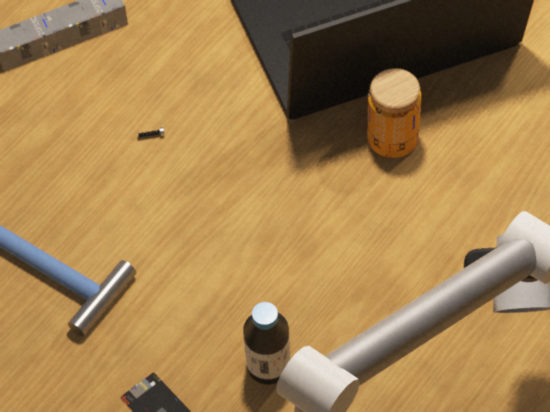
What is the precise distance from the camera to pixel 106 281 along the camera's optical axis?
7.482 ft

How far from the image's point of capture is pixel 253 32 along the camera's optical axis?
8.233 feet

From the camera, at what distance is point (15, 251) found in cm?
231.6

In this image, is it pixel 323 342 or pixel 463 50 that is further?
pixel 463 50

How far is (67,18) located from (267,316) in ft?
1.997

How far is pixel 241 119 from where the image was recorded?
2443 millimetres

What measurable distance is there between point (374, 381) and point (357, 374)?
0.569 metres

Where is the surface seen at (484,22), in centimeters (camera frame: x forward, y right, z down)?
(239.3, 28.1, -24.6)

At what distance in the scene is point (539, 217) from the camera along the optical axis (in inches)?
92.22

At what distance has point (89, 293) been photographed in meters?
2.275

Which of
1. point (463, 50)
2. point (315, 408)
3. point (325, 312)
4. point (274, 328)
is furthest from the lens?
point (463, 50)

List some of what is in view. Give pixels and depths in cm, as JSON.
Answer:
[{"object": "jar", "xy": [394, 113], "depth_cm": 231.5}, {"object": "laptop", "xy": [369, 42], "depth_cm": 232.1}]

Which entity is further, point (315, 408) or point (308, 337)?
point (308, 337)

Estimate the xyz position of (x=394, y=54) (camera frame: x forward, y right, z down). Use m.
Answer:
(2.378, 0.160, -0.202)

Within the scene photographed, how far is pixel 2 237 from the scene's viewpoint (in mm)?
2323

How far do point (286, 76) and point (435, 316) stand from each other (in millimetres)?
815

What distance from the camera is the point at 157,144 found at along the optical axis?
2.425 metres

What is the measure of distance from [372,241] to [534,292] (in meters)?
0.340
